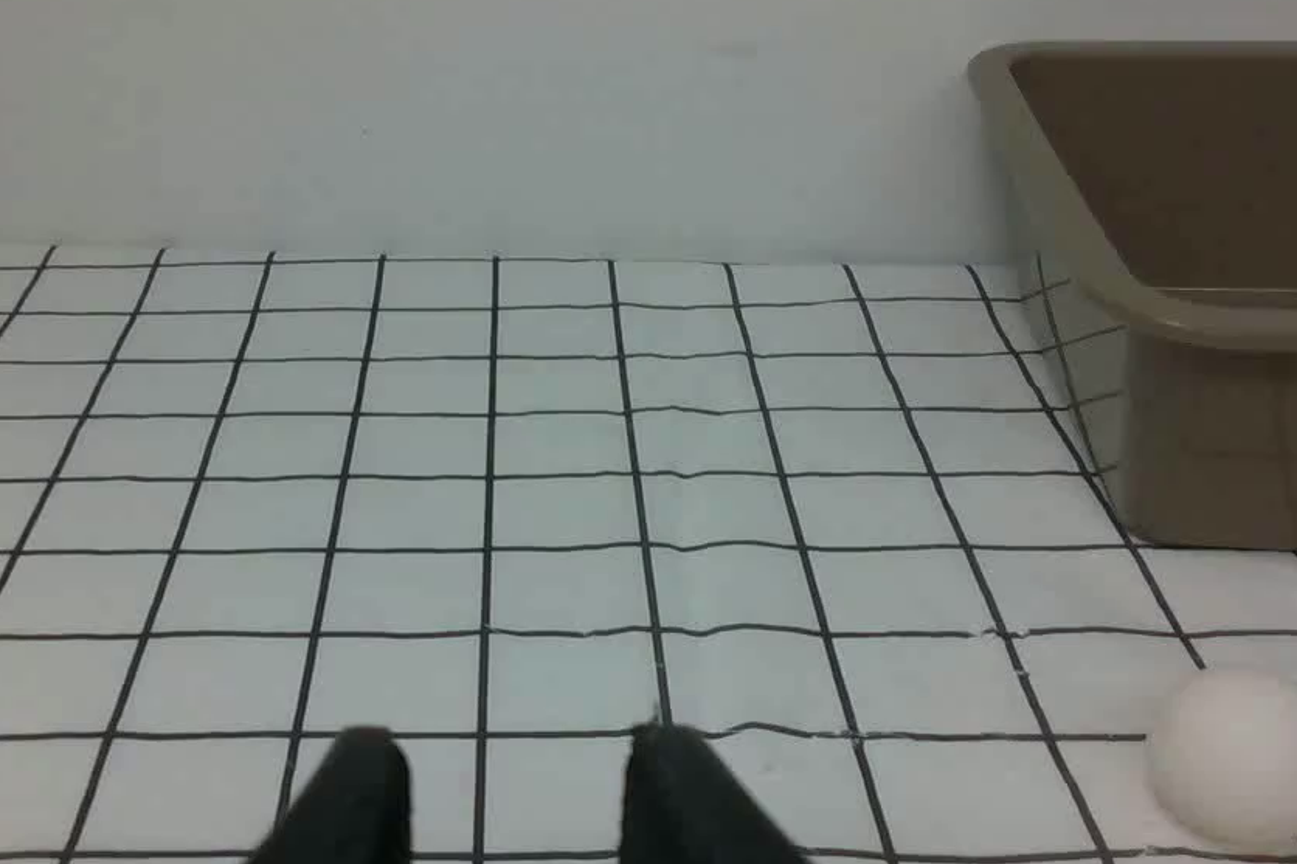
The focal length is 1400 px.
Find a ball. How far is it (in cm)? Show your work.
Location: (1246, 745)
Opposite edges: (1245, 670), (1245, 846)
Size in pixels = 846 - 670 = 176 px
Actual size ≈ 4.0 cm
Depth = focal length · actual size / size in pixels = 1400 · 4.0 / 176 = 31.8 cm
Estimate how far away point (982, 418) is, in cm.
47.2
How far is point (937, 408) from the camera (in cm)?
47.7
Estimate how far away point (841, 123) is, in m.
0.557
